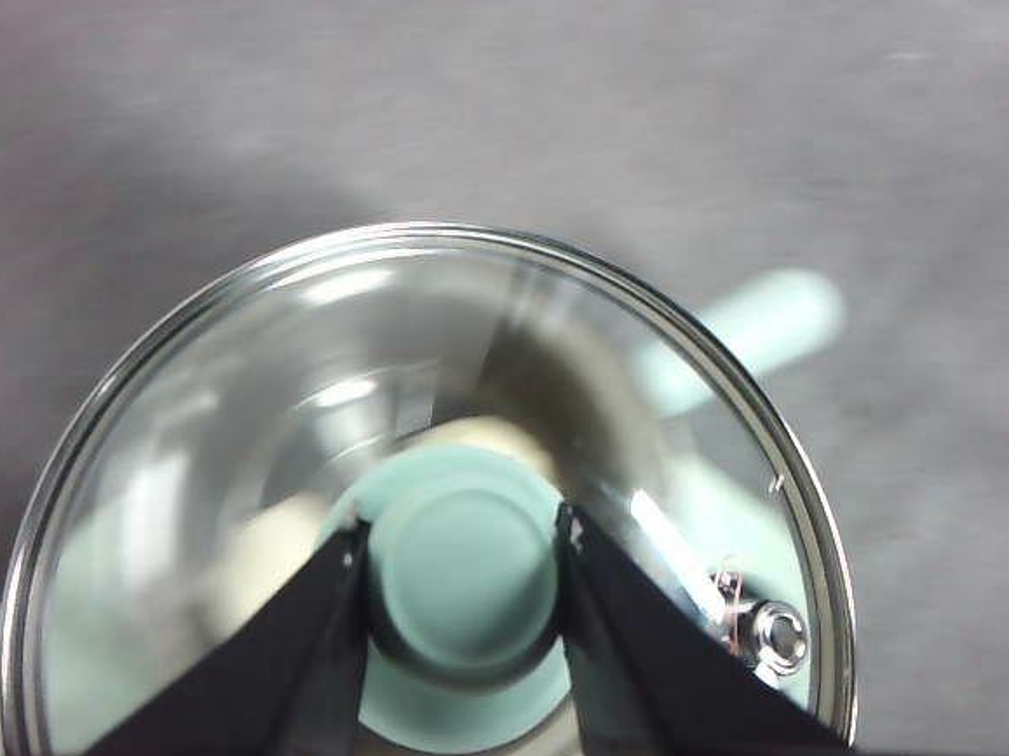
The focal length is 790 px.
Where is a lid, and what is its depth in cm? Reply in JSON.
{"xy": [434, 382], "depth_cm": 18.9}
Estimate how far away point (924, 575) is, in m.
0.372
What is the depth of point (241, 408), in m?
0.171
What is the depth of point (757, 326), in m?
0.405
